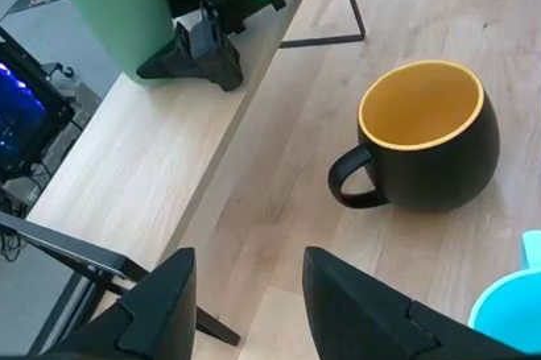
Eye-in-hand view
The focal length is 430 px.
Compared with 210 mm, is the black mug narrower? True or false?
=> True.
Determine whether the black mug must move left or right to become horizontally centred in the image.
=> Left.
